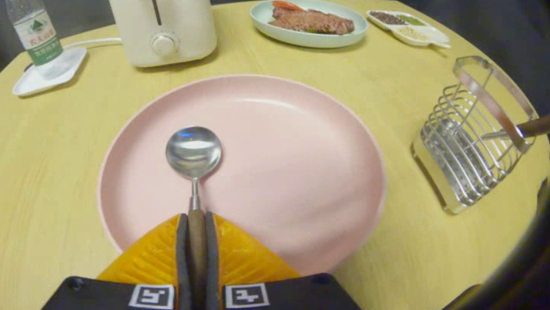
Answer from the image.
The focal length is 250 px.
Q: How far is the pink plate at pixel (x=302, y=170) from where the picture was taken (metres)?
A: 0.201m
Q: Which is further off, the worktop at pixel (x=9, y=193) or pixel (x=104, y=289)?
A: the worktop at pixel (x=9, y=193)
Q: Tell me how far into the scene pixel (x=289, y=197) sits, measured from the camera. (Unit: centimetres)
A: 18.5cm
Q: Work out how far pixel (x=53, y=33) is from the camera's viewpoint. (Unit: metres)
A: 0.235m
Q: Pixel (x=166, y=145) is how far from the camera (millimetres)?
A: 195mm
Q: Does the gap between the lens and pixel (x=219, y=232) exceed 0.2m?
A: no
